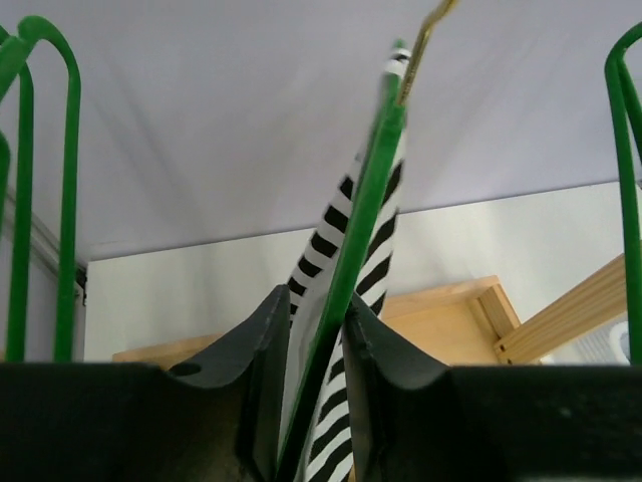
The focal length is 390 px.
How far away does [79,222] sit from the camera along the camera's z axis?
20.98 inches

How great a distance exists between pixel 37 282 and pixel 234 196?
0.943ft

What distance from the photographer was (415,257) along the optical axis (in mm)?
683

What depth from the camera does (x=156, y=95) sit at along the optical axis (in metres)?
0.41

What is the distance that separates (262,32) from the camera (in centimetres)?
37.8

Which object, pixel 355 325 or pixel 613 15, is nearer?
pixel 355 325

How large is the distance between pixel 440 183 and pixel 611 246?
0.38 meters

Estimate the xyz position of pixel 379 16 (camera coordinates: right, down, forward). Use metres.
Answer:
(0.058, -0.232, 0.394)

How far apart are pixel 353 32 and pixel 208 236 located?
1.253 feet

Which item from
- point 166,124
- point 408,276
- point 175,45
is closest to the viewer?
point 175,45

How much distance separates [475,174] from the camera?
0.69 m

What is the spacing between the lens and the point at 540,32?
0.46 m

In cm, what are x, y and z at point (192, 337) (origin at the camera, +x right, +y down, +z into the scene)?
(-17.2, 12.3, 51.4)

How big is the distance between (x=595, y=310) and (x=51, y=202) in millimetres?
651

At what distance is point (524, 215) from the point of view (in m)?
0.77

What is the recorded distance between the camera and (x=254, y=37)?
379 mm

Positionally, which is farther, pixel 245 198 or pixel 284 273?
pixel 284 273

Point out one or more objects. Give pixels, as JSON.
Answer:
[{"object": "green hanger", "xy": [356, 221]}]
